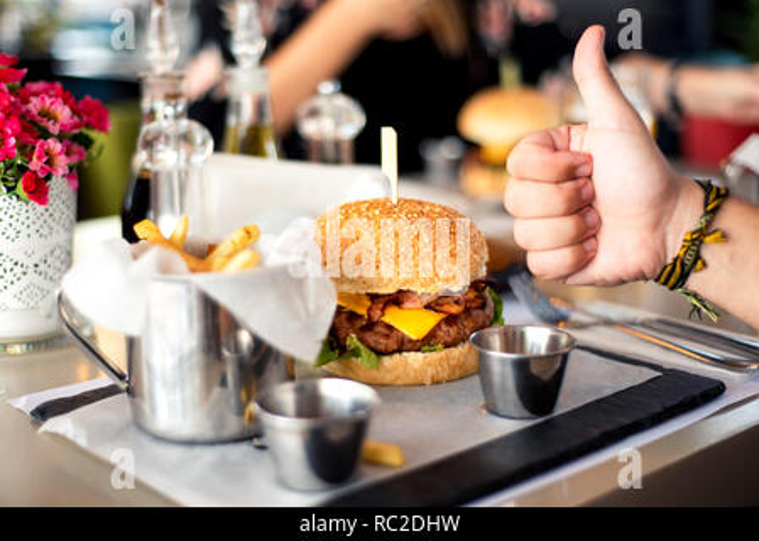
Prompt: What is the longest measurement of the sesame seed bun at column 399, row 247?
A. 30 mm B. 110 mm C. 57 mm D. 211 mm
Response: B. 110 mm

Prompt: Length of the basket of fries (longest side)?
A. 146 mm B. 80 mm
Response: A. 146 mm

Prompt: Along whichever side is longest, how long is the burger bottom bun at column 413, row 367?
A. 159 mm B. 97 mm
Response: B. 97 mm

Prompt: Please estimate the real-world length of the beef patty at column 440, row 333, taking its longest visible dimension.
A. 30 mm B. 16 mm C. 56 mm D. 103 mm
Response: D. 103 mm

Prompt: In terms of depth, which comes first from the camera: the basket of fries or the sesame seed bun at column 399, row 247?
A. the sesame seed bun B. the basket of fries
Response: B. the basket of fries

